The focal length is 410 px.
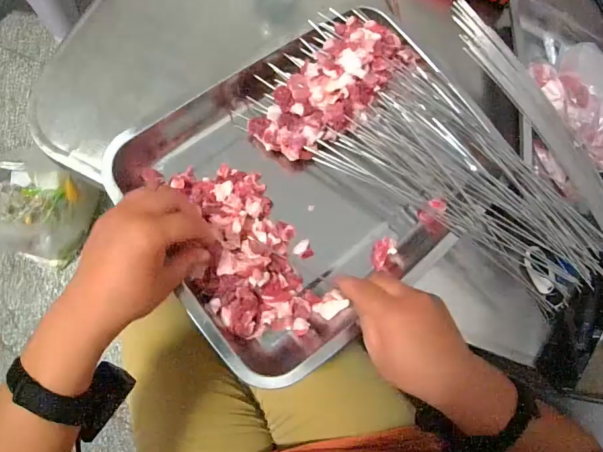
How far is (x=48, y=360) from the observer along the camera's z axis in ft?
0.72

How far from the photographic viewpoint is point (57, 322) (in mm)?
228

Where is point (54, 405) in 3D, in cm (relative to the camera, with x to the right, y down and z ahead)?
(-16.2, 12.8, 22.0)

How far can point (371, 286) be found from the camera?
0.29 meters

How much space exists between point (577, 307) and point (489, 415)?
25.1 cm

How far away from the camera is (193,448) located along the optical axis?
41.4 centimetres

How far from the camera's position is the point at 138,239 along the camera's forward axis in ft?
0.81

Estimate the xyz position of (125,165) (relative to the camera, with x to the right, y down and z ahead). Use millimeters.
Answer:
(-176, -59, 377)

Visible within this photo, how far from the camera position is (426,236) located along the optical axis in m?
0.39

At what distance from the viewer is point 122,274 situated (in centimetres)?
23.9

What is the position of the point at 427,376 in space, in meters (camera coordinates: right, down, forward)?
(0.091, 0.108, 0.267)

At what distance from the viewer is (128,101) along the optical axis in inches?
15.91

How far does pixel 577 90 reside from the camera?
392mm
